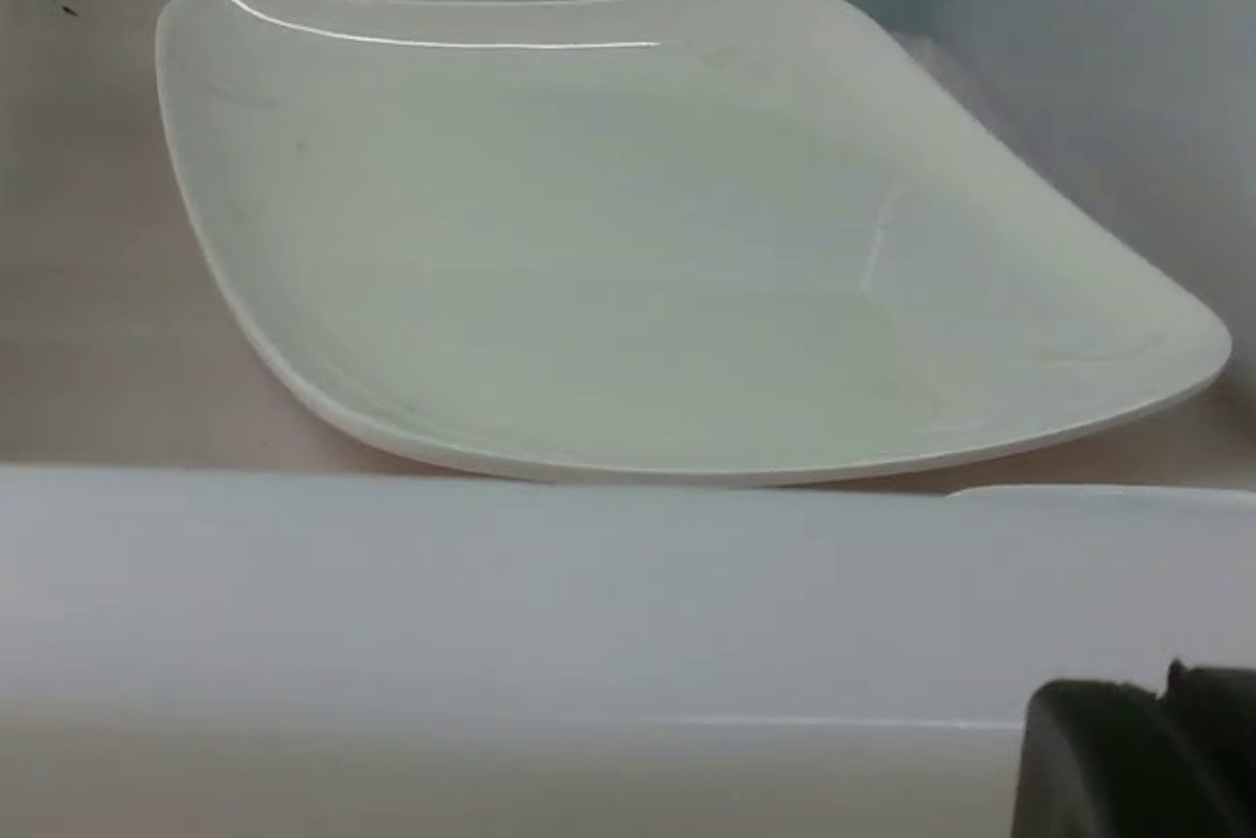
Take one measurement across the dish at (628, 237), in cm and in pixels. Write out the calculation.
Actual size ≈ 25.6 cm
Opposite edges: (198, 236), (1111, 236)
Size in the image = 1111 - 198 = 913 px
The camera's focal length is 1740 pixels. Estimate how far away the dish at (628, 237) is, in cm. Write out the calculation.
Distance from the camera = focal length * actual size / size in the image = 1740 * 25.6 / 913 = 48.8 cm
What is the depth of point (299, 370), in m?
0.404
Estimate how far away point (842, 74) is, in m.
0.598
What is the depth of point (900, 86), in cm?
58.4
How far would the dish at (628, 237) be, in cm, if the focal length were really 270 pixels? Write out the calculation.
Distance from the camera = focal length * actual size / size in the image = 270 * 25.6 / 913 = 7.6 cm
